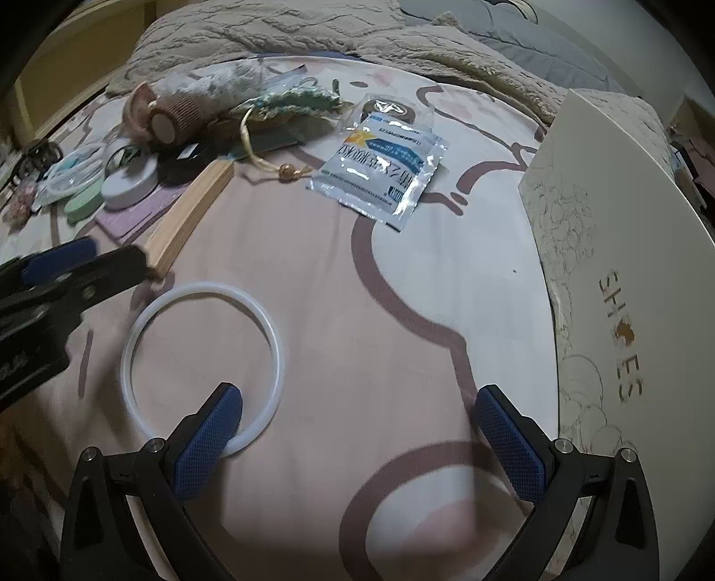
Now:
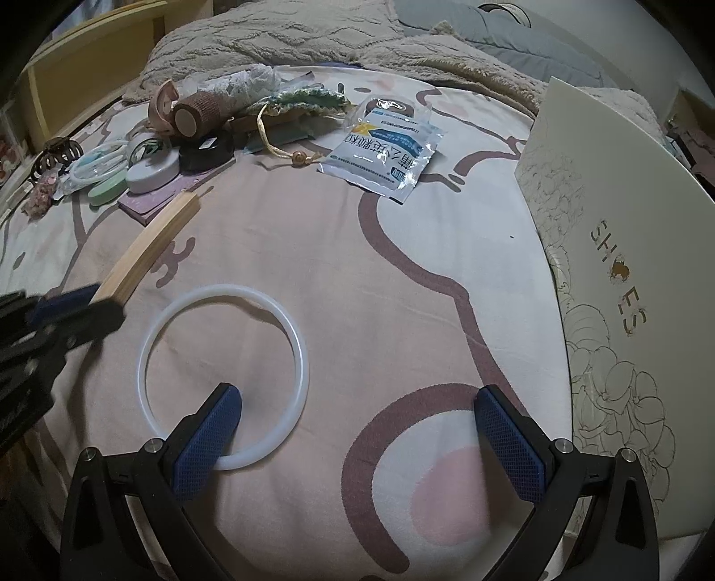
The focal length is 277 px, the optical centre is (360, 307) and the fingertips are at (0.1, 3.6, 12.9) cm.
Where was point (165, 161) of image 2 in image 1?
[142, 172]
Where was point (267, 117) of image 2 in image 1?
[252, 122]
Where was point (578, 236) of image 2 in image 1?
[585, 279]
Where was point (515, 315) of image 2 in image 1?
[511, 364]
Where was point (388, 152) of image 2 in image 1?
[386, 168]
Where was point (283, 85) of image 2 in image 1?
[273, 81]
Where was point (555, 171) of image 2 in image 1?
[566, 199]
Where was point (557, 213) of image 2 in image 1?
[564, 247]
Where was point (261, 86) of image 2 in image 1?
[246, 85]
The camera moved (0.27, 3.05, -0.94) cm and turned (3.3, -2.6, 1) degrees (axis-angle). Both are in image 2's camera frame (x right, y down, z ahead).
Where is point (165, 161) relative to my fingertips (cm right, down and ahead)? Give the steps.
In image 1: (142, 172)
Lens distortion: too large to triangulate
Estimated depth: about 15.8 cm
Right of the camera: about -15.7 cm
Down from the camera: about -11.8 cm
From the fingertips = (right, down, depth) - fingertips = (-15.7, -11.8, 15.8) - (0.1, 3.6, 12.9) = (-15.8, -15.4, 2.9) cm
If I closed now, would that point be between the fingertips? no
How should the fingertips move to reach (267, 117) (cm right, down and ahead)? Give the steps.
In image 1: (252, 122)
Lens distortion: too large to triangulate
Estimated depth: about 17.5 cm
Right of the camera: about -7.5 cm
Down from the camera: about -15.4 cm
From the fingertips = (right, down, depth) - fingertips = (-7.5, -15.4, 17.5) - (0.1, 3.6, 12.9) = (-7.6, -19.0, 4.6) cm
If I closed now, would that point be between the fingertips? no
